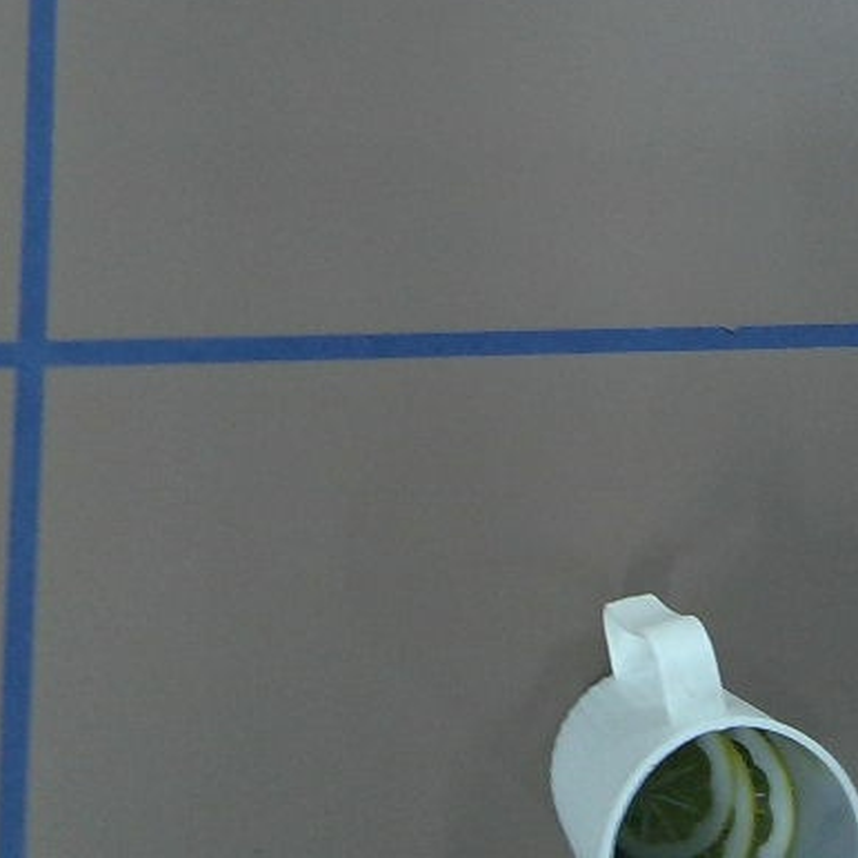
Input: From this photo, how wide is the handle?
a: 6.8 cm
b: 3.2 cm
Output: b
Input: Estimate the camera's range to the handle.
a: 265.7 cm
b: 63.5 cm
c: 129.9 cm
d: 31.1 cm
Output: d
